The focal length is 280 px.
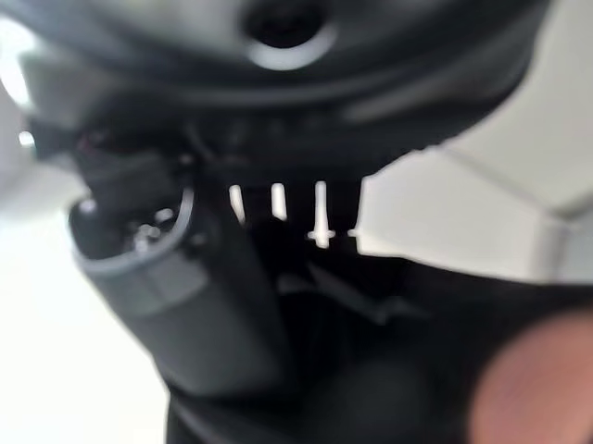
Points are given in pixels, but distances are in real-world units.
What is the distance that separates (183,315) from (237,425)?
0.047m

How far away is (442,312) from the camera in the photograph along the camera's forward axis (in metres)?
0.102

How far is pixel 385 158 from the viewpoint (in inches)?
2.73

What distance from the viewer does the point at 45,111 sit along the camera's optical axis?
5.1cm

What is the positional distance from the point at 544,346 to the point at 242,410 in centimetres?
9.5

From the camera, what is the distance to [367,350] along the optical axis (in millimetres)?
96

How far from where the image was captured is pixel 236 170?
0.224 ft

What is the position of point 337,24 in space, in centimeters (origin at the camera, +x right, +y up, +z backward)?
(0.7, 3.3, -4.5)

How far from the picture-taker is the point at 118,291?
0.068 meters

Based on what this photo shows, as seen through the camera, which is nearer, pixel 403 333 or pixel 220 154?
pixel 220 154

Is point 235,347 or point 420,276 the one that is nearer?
point 235,347

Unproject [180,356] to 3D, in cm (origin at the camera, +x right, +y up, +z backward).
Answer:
(-3.4, -3.6, -8.1)

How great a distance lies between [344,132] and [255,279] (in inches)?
1.84

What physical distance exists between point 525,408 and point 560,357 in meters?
0.018

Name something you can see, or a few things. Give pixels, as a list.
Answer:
- dark cloth (352,369)

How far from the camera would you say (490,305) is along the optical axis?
98 mm

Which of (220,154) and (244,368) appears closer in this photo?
(220,154)

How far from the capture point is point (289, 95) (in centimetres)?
5.3
